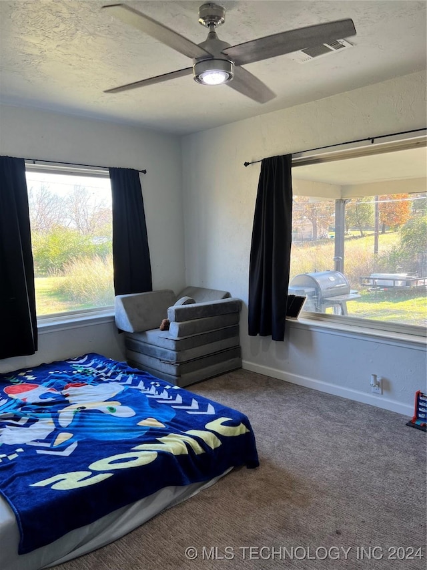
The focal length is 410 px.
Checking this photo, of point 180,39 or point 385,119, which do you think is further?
point 385,119

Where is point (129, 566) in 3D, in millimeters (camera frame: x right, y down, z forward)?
(-380, 1264, 1841)

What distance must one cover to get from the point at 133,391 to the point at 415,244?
2.51 metres

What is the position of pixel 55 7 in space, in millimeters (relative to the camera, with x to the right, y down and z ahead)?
(-793, -1390, 2049)

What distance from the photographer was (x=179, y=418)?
8.75 ft

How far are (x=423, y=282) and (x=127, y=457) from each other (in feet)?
8.35

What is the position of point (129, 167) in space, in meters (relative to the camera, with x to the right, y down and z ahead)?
(-0.92, -1.28, 4.47)

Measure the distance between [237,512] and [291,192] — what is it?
2.71 m

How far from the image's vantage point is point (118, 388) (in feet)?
10.6

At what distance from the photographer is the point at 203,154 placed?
466 cm

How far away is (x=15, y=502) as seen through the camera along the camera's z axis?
185 cm

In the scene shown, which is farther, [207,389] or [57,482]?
[207,389]

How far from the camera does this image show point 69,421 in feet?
8.70

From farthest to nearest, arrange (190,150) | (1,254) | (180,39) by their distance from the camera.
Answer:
(190,150) → (1,254) → (180,39)

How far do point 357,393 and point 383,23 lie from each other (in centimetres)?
272

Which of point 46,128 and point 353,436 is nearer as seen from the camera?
point 353,436

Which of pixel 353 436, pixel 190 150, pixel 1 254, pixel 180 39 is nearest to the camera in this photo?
pixel 180 39

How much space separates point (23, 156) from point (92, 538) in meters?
3.17

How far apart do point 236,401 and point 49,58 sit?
293cm

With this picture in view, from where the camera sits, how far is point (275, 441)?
9.52 feet

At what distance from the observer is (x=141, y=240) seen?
4.54 metres

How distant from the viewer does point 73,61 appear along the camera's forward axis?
2.68 meters

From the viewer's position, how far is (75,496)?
1.91 metres
